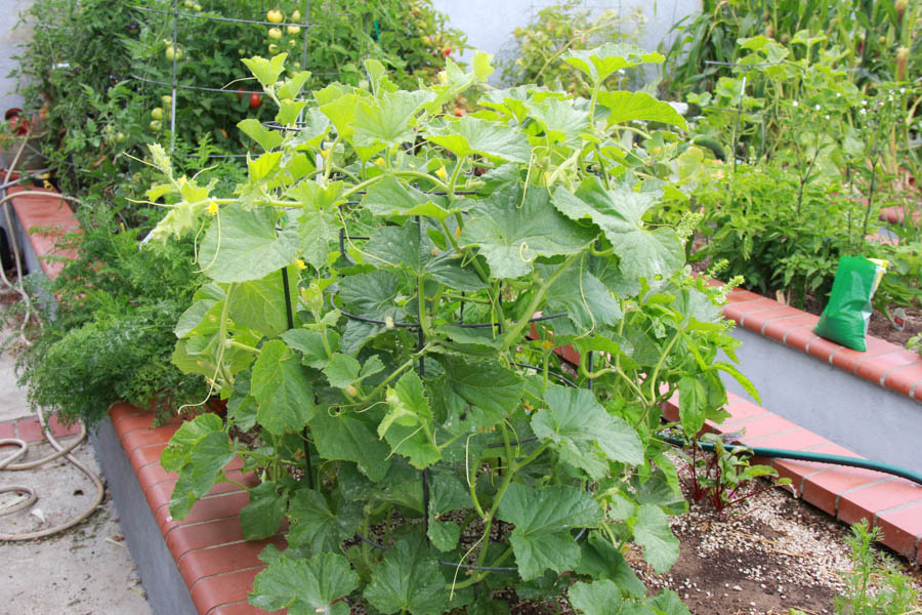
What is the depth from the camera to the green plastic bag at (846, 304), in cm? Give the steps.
Edges: (860, 255), (837, 344)
Real size across the line of sight ≈ 31.1 cm
Apparent size = √((860 − 837)² + (344 − 255)²) = 92 px
Focal length ≈ 750 px
Distance from the camera = focal length × real size / apparent size = 750 × 31.1 / 92 = 253.5 cm
